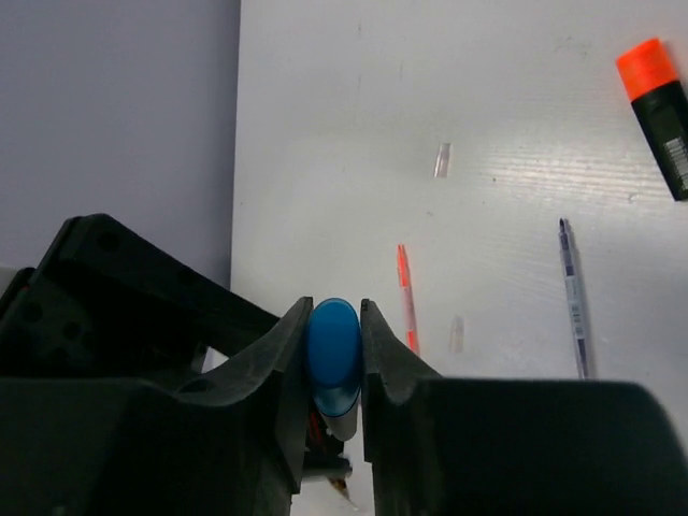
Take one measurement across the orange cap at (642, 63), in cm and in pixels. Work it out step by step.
Real span ≈ 3.0 cm
Edge pixels: (635, 48), (654, 88)
Span in pixels = √((654 - 635)² + (88 - 48)²) = 44 px
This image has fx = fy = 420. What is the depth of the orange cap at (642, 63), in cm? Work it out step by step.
Distance from the camera = focal length × real span / span in pixels = 420 × 3.0 / 44 = 28.6 cm
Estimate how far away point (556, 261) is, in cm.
33.5
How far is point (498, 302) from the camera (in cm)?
37.6
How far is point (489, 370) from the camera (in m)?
0.386
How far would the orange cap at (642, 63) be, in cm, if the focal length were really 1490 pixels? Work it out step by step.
Distance from the camera = focal length × real span / span in pixels = 1490 × 3.0 / 44 = 101.6 cm
